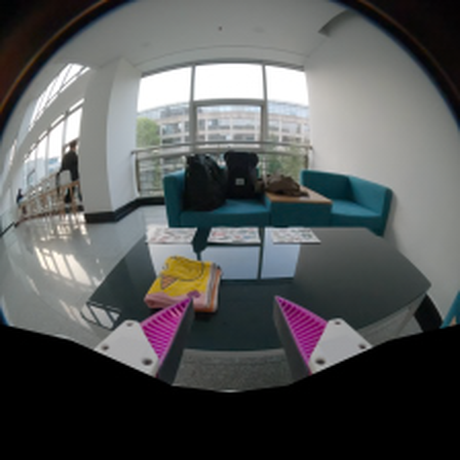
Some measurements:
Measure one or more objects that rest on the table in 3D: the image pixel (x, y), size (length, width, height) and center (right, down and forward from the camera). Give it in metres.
1. yellow folded towel: [181, 278], [0.166, 0.163, 0.047], [-0.113, 0.140, 0.440] m

